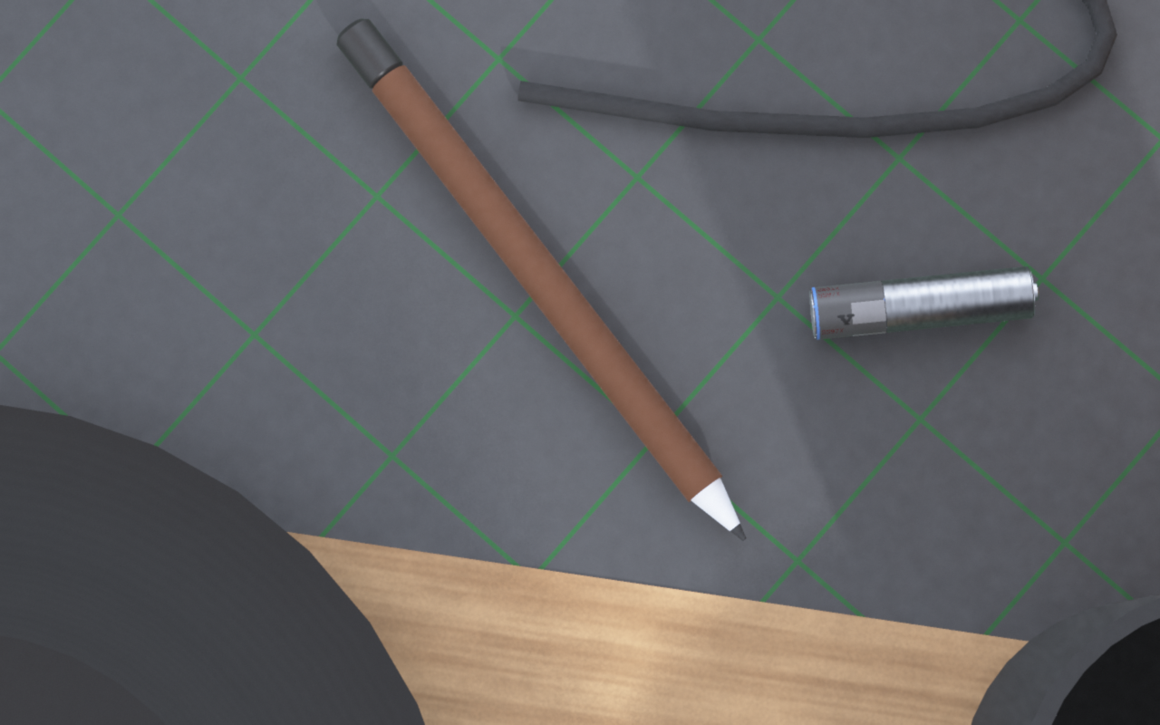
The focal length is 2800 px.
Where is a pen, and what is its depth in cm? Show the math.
Location: (537, 272)
Endpoints: (348, 25), (744, 539)
Apparent span = √((744 - 348)² + (539 - 25)²) = 649 px
Physical span ≈ 13.1 cm
Depth = focal length × physical span / apparent span = 2800 × 13.1 / 649 = 56.5 cm
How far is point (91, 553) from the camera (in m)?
0.556
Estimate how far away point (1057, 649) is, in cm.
49.4
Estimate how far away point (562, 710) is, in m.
0.560
